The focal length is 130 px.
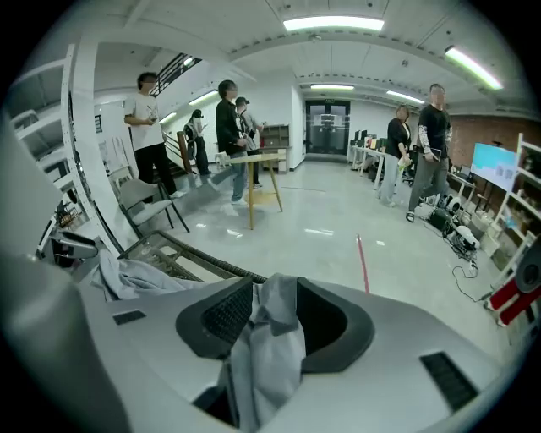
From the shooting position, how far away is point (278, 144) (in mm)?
3223

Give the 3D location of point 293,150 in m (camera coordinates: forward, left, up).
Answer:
(3.323, -0.610, 1.875)

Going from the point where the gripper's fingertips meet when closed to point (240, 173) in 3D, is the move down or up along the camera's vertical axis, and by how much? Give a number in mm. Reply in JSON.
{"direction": "up", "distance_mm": 653}

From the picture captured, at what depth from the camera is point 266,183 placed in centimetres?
270.8

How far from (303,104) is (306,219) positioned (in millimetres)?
4938

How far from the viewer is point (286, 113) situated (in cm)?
280.5

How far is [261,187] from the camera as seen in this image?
250.8 centimetres

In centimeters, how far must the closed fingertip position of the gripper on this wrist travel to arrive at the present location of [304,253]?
103.1

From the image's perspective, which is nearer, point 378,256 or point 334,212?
point 378,256

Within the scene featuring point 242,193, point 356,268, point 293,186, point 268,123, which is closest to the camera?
point 356,268

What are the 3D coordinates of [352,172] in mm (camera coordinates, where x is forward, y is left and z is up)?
(3318, -2401, 1305)

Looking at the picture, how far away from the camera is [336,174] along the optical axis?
10.341ft

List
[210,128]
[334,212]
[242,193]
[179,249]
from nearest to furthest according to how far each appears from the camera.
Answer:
[179,249], [334,212], [242,193], [210,128]

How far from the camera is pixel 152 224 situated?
5.118ft

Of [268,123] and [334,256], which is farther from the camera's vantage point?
[268,123]

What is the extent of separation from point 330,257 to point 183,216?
1.998m

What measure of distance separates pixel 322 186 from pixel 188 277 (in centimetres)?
259.4

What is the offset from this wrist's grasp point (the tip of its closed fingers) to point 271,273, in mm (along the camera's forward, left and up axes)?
(806, -5, -373)

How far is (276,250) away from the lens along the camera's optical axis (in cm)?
110.6

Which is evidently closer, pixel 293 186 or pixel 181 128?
pixel 293 186

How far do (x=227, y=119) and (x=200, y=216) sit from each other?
1295mm

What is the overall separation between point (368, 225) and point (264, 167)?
3156 millimetres

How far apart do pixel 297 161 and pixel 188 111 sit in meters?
4.375

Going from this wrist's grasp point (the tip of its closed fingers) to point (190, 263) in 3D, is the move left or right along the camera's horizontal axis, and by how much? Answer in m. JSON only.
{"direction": "left", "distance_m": 0.159}

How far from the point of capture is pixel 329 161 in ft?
16.176

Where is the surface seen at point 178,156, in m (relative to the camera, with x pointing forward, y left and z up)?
(3.296, 2.945, 1.898)

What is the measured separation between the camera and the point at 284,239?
3.999 ft
